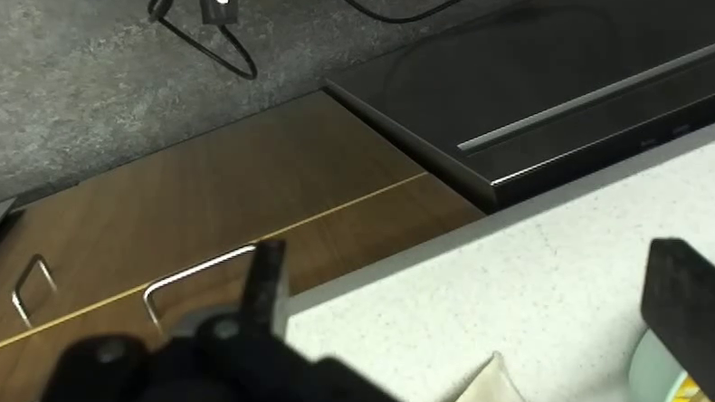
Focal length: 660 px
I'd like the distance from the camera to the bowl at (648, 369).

roughly 18.9 inches

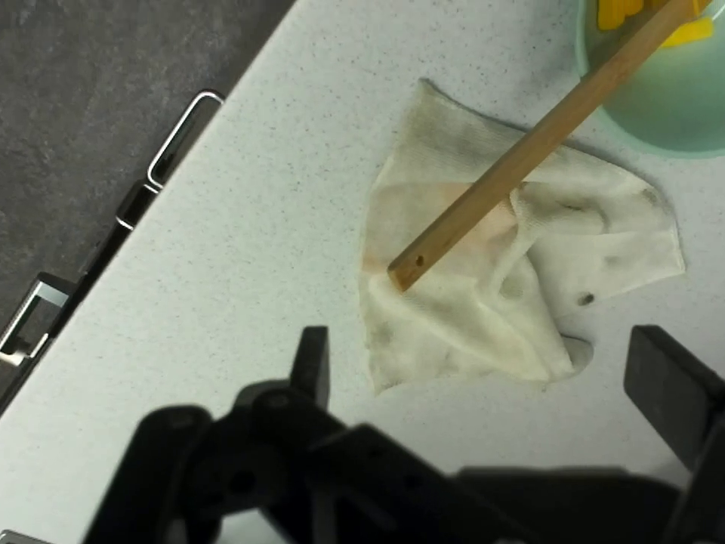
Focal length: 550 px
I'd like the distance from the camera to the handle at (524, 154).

roughly 10.2 inches

